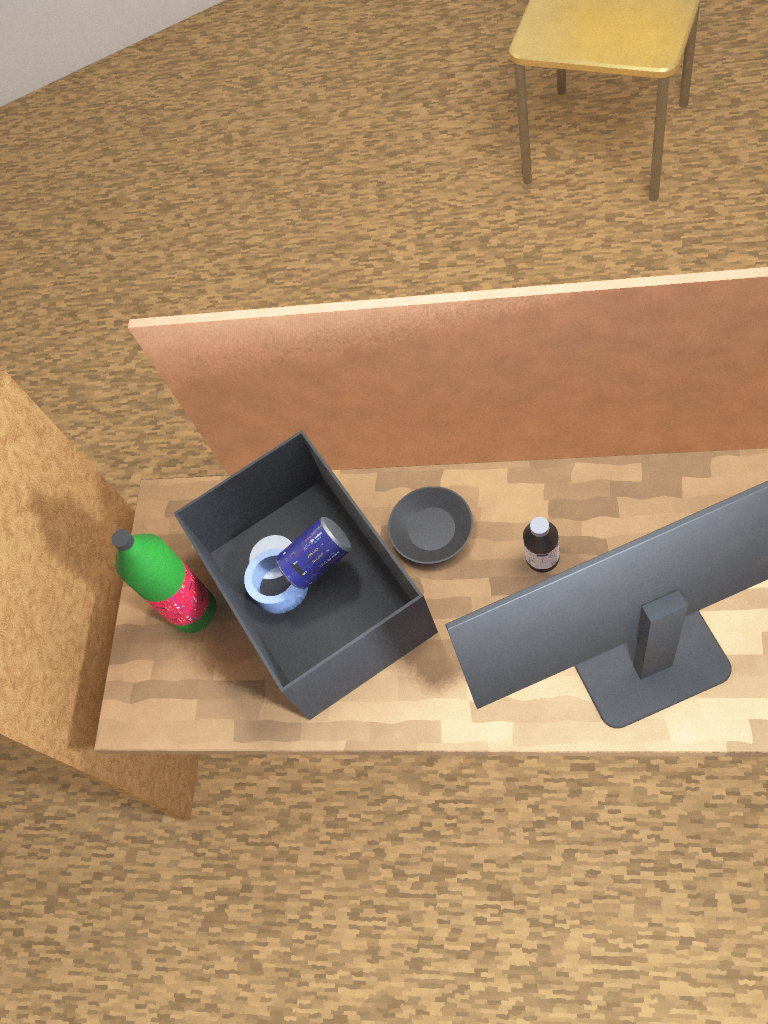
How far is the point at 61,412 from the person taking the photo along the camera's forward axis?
9.505ft

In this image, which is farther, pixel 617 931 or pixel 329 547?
pixel 617 931

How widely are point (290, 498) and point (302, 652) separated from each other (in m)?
0.299

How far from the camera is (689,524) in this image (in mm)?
1139

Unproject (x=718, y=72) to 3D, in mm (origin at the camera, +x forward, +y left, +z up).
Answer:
(3018, -1032, 1356)

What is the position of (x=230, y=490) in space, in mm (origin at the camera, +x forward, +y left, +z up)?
(1686, 265, 37)

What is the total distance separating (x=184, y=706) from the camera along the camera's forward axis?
167.7 centimetres

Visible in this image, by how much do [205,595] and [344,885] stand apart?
852 mm

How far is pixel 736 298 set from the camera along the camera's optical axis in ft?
5.715

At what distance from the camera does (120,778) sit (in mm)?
1943

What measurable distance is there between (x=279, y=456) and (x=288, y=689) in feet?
1.384

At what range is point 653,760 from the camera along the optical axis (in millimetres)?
2158

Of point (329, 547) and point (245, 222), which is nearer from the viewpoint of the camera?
point (329, 547)

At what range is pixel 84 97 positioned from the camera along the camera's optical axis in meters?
3.519

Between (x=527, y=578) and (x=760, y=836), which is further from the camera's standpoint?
(x=760, y=836)

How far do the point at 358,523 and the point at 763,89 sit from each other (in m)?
2.149

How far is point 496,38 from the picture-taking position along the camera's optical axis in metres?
3.265
